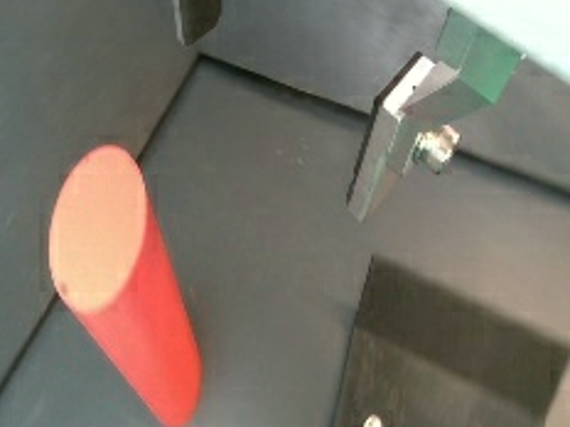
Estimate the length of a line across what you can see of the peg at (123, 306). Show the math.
True size ≈ 14.5 cm
Edges: (76, 165), (163, 423)
Apparent size = sqrt((163 - 76)^2 + (423 - 165)^2) = 272 px
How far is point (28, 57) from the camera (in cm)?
28.8
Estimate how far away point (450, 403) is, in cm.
24.1
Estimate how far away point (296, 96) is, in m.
0.38
